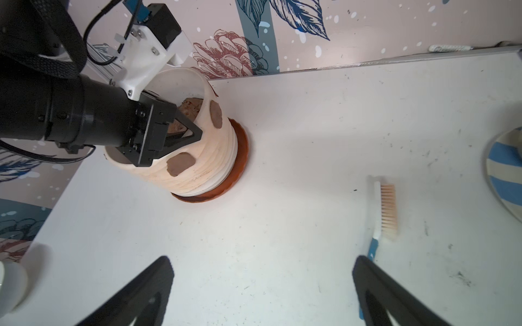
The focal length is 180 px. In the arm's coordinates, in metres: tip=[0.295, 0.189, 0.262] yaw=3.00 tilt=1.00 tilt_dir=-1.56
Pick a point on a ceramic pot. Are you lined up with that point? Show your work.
Ceramic pot: at (203, 172)
Going straight down, the gripper lands at: (296, 271)
Gap right in the picture ≈ -0.143 m
Gap up in the picture ≈ 0.141 m
Picture right, in the arm's axes = (cos(yaw), sin(yaw)) = (cos(3.00), sin(3.00)) = (-0.990, 0.141)
Picture up, in the arm's axes = (-sin(yaw), cos(yaw)) = (-0.141, -0.990)
Move = gap right × picture right + gap up × picture up = -0.143 × (-0.990, 0.141) + 0.141 × (-0.141, -0.990) = (0.122, -0.160) m
New position = tip + move = (0.295, 0.189) + (0.122, -0.160) = (0.417, 0.029) m
Distance to move = √(0.122² + (-0.160)²) = 0.201 m
Lined up (within 0.02 m)? 0.201 ≥ 0.02, so no
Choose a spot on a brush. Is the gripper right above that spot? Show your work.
Brush: at (388, 208)
Going straight down, the gripper lands at: (296, 271)
Gap right in the picture ≈ 0.153 m
Gap up in the picture ≈ 0.080 m
Picture right, in the arm's axes = (cos(yaw), sin(yaw)) = (cos(3.00), sin(3.00)) = (-0.990, 0.141)
Picture up, in the arm's axes = (-sin(yaw), cos(yaw)) = (-0.141, -0.990)
Move = gap right × picture right + gap up × picture up = 0.153 × (-0.990, 0.141) + 0.080 × (-0.141, -0.990) = (-0.163, -0.058) m
New position = tip + move = (0.295, 0.189) + (-0.163, -0.058) = (0.132, 0.131) m
Distance to move = √((-0.163)² + (-0.058)²) = 0.173 m
Lined up (within 0.02 m)? 0.173 ≥ 0.02, so no
